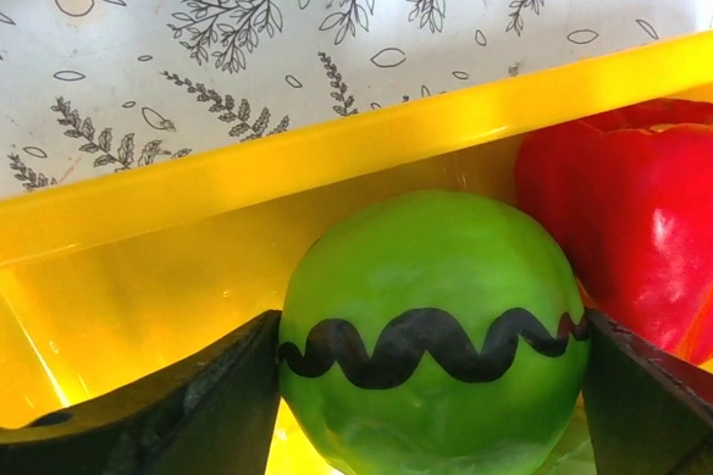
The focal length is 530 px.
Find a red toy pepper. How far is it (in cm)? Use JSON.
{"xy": [659, 183], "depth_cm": 12.4}
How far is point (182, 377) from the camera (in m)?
0.09
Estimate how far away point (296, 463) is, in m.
0.19
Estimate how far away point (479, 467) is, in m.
0.11
